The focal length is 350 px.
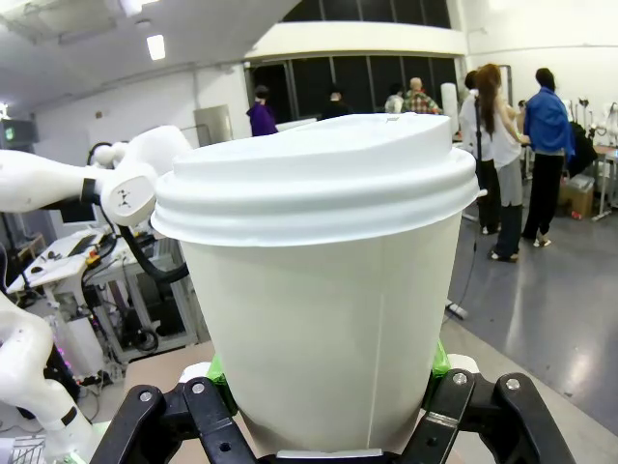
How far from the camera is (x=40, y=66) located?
2.639 metres

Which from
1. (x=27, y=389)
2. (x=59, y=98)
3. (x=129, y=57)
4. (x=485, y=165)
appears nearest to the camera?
(x=27, y=389)

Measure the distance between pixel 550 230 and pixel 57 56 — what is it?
217.04 inches

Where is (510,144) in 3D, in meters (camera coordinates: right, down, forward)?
(1.630, -0.773, 2.456)

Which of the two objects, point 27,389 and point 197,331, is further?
point 197,331

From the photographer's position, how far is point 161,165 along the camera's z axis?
520mm

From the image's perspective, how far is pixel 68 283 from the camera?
1.921 m

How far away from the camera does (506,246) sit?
2.769m

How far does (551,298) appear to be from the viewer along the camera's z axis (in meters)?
2.075

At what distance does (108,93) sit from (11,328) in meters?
6.164

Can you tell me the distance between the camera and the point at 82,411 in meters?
1.744

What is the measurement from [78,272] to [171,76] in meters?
4.906

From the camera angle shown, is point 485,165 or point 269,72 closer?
point 485,165

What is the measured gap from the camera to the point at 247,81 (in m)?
5.919

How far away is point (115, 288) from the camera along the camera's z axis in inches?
89.95

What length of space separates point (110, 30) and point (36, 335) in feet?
10.497

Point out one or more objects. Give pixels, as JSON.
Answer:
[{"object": "held cup", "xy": [323, 280]}]

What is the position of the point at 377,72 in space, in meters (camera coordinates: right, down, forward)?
(1.384, -3.408, 6.545)
